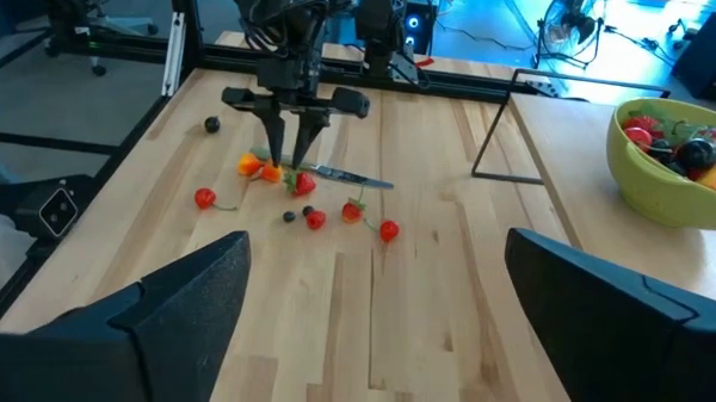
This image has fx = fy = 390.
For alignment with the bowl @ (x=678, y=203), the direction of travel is right.
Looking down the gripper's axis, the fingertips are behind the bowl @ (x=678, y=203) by 18.1 cm.
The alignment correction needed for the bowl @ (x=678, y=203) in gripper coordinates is 24.5 cm right and 6.2 cm down.
